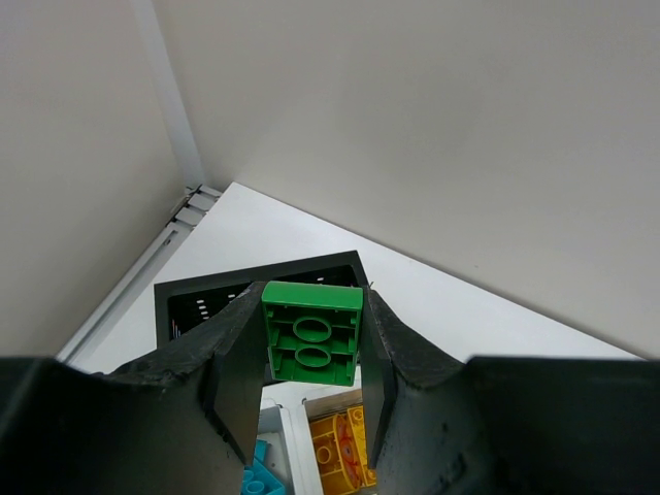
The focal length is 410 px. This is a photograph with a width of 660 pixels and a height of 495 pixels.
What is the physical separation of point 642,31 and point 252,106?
14.31 inches

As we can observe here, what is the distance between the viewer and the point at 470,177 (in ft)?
1.38

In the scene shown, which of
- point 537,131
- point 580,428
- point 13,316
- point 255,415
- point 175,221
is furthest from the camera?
point 175,221

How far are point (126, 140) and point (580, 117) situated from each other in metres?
0.45

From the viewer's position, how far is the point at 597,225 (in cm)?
40.1

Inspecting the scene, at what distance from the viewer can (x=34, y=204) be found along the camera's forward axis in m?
0.37

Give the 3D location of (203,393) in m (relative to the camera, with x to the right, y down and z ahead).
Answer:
(-0.023, 0.026, 0.073)

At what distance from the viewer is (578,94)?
0.32m

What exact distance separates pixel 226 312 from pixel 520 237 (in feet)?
1.37

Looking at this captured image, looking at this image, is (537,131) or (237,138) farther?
(237,138)

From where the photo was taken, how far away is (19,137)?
33.6 centimetres

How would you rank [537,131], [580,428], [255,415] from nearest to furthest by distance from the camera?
[580,428], [255,415], [537,131]

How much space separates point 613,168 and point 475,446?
0.40 metres

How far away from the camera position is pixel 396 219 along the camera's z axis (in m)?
0.51

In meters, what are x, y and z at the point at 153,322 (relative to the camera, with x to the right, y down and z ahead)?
(-0.204, 0.082, 0.465)

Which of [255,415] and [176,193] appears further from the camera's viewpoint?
[176,193]

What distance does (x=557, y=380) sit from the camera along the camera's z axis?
0.106 ft

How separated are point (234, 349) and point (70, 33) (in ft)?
1.27

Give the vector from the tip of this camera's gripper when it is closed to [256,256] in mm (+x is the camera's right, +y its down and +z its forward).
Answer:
(-90, -10, 378)

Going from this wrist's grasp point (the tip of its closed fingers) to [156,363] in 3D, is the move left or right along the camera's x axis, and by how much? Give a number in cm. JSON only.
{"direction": "left", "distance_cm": 2.8}

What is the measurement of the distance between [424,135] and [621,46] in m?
0.17

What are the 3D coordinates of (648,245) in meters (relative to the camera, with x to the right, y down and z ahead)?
(0.314, -0.005, 0.395)

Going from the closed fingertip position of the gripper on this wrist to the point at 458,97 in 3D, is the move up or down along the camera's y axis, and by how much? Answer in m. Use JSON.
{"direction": "up", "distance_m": 0.155}

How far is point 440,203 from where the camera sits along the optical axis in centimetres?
46.5

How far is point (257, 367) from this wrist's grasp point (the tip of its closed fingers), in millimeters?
38

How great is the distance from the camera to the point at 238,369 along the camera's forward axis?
0.321 ft

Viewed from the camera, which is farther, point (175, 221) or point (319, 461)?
point (175, 221)
